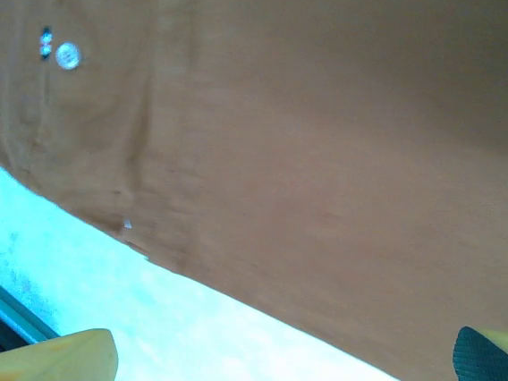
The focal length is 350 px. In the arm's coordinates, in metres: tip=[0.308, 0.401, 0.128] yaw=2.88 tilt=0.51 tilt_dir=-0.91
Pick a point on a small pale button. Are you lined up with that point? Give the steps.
Small pale button: at (67, 55)
Spot straight below the gripper: (370, 246)
Gap right in the picture ≈ -0.227 m
Gap up in the picture ≈ 0.128 m
Picture right, in the arm's axes = (cos(yaw), sin(yaw)) = (cos(2.88), sin(2.88)) = (-0.966, 0.259)
Picture up, in the arm's axes = (-sin(yaw), cos(yaw)) = (-0.259, -0.966)
Move = gap right × picture right + gap up × picture up = -0.227 × (-0.966, 0.259) + 0.128 × (-0.259, -0.966) = (0.186, -0.182) m
Target = tip + move = (0.308, 0.401) + (0.186, -0.182) = (0.494, 0.219) m
Length of the move = √(0.186² + (-0.182)²) = 0.260 m
Lined up (within 0.02 m)? 0.260 ≥ 0.02, so no
